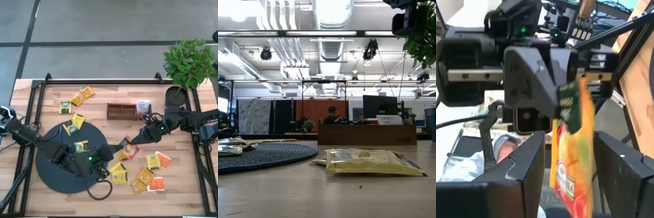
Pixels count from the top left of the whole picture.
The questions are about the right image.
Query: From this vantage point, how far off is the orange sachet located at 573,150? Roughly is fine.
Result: ~11 cm.
